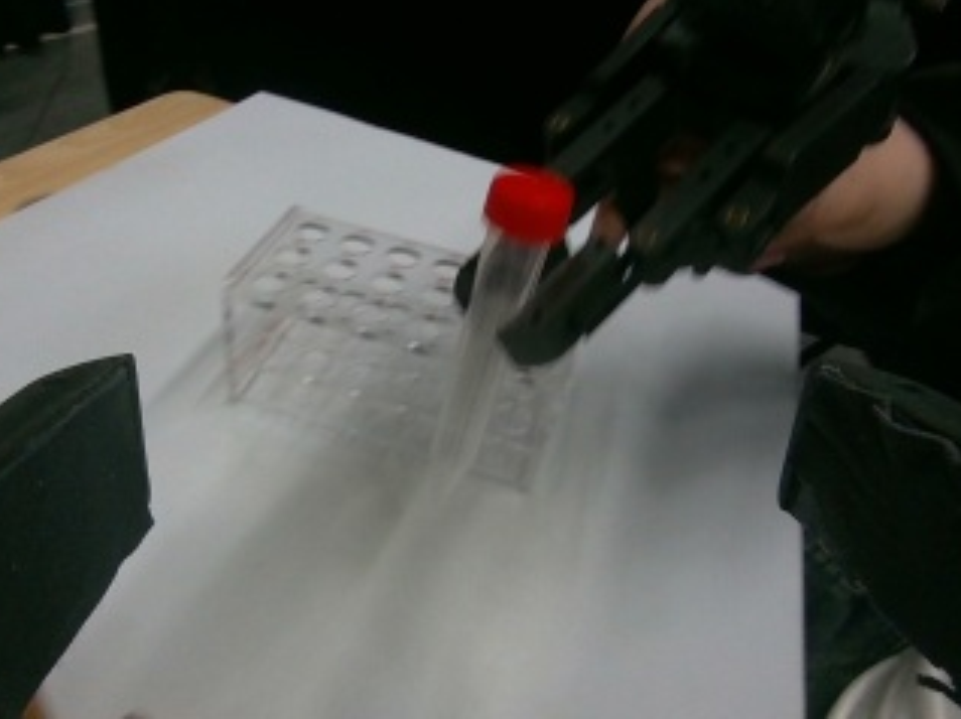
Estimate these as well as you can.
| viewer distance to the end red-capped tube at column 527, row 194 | 15.8 cm |
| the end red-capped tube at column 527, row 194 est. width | 2.1 cm |
